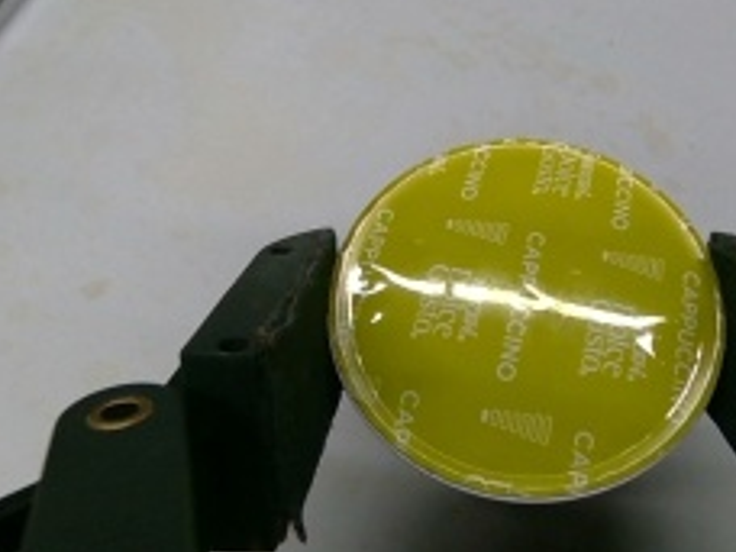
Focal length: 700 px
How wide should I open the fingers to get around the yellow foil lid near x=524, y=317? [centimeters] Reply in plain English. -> The yellow foil lid near x=524, y=317 is roughly 4.6 centimeters across.
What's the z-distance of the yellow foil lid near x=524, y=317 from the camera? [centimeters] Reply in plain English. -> Looking through the camera, the yellow foil lid near x=524, y=317 is about 8.1 centimeters away.
